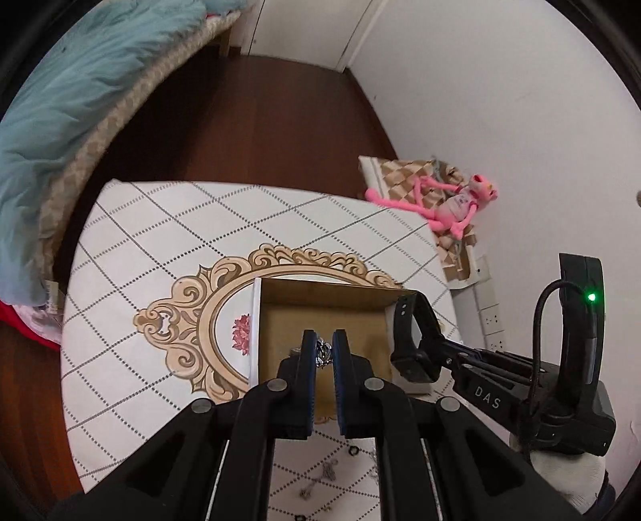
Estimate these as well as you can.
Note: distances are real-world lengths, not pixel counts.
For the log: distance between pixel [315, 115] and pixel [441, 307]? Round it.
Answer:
1.31 meters
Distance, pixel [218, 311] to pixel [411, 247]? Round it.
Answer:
0.31 meters
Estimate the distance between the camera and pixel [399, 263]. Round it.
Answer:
0.36 meters
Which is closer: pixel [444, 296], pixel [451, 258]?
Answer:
Pixel [444, 296]
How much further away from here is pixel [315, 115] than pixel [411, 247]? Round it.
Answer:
0.83 meters
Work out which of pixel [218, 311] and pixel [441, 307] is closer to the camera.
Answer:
Pixel [218, 311]
